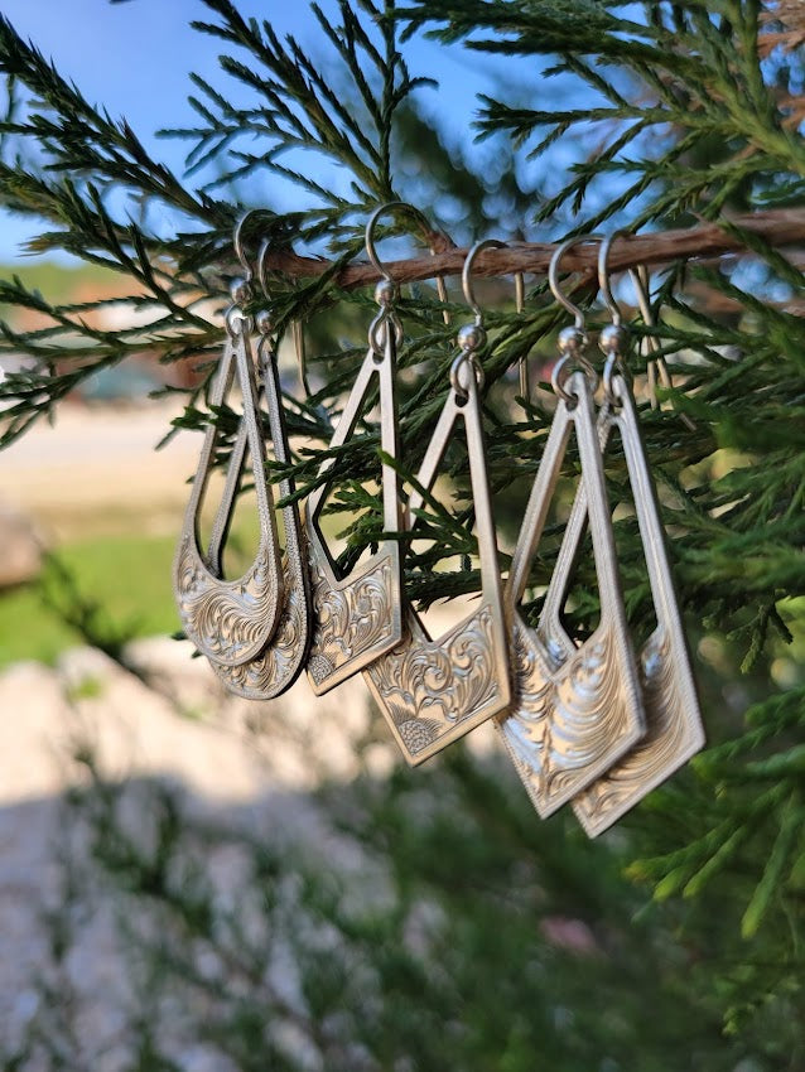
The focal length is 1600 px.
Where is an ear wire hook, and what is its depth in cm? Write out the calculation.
Location: (615, 328)
Edge pixels: (607, 235), (613, 404)
Size in pixels = √((613 - 607)² + (404 - 235)²) = 169 px
Physical size ≈ 2.0 cm
Distance = focal length · physical size / size in pixels = 1600 · 2.0 / 169 = 18.9 cm
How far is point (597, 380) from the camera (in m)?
0.188
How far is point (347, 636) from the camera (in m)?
0.197
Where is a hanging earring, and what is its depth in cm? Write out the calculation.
Location: (669, 629)
Edge pixels: (613, 236), (649, 791)
Size in pixels = √((649 - 613)² + (791 - 236)²) = 556 px
Physical size ≈ 6.0 cm
Distance = focal length · physical size / size in pixels = 1600 · 6.0 / 556 = 17.3 cm
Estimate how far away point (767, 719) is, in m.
0.165
